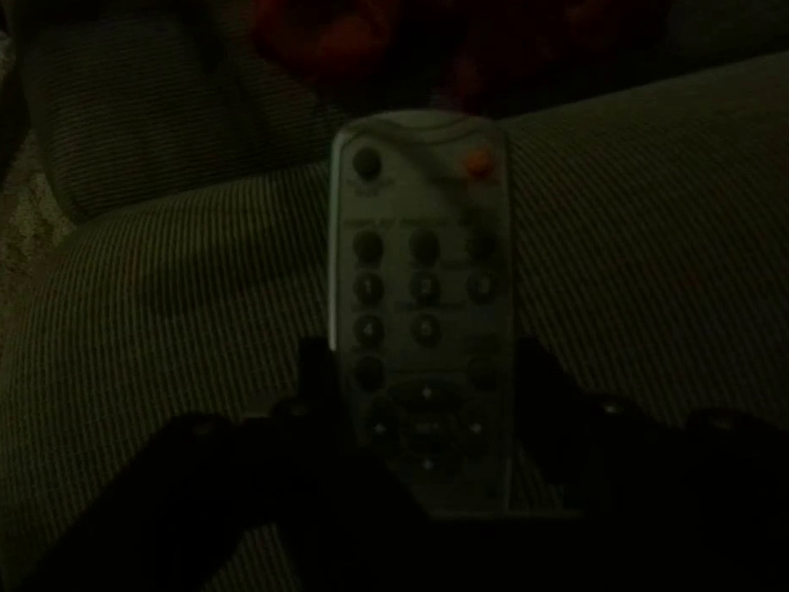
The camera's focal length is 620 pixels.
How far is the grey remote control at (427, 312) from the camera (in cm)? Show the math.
Actual span ≈ 4.7 cm
Edge pixels: (327, 312), (513, 312)
Apparent span = 513 - 327 = 186 px
Distance = focal length · actual span / apparent span = 620 · 4.7 / 186 = 15.7 cm
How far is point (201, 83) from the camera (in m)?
0.593
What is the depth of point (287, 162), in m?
0.605
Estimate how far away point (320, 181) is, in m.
0.422
